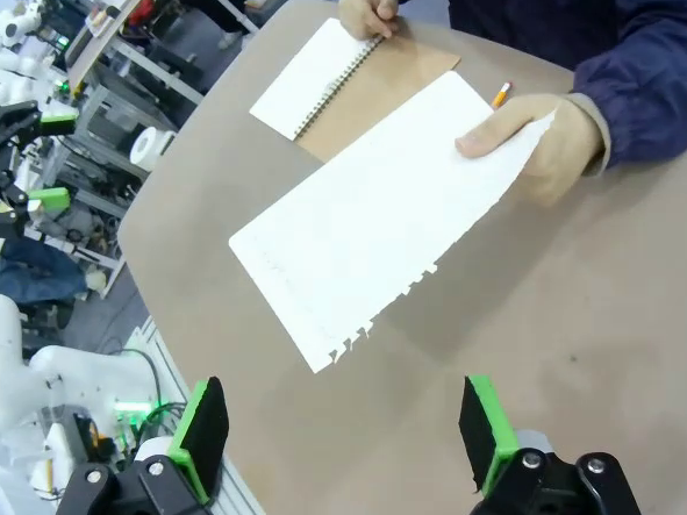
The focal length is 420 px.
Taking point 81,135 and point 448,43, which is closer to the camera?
point 448,43

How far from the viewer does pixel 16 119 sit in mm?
319

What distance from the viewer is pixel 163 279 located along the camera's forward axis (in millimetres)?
635

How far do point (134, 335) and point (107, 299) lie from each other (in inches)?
69.50

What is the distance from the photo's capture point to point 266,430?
1.460 ft

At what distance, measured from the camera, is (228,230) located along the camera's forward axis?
0.579 metres

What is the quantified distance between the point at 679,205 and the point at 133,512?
42.0 cm

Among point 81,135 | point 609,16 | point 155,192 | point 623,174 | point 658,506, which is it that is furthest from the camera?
point 81,135

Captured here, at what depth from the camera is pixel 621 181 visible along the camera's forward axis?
32.4cm

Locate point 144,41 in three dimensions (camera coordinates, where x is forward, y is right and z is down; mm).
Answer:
(2705, -1530, -1670)

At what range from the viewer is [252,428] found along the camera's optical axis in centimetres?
45.5

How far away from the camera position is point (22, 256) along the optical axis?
204.8 centimetres

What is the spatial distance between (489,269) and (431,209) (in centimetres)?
14.5

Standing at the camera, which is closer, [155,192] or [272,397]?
[272,397]

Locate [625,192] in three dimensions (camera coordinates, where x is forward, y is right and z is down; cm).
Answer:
(32.0, 25.5, -6.1)

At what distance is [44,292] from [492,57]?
9.140ft

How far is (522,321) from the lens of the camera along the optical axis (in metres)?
0.341

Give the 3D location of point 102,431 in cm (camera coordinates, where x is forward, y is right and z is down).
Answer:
(72.7, -50.3, 35.9)

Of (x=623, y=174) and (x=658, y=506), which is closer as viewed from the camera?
(x=658, y=506)

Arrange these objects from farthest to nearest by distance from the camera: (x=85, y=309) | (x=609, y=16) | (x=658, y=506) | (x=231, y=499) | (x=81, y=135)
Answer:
1. (x=85, y=309)
2. (x=81, y=135)
3. (x=231, y=499)
4. (x=609, y=16)
5. (x=658, y=506)

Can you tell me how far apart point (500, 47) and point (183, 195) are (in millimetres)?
537

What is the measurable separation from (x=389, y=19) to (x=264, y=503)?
62.3 centimetres

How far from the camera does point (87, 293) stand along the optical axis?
2501 millimetres
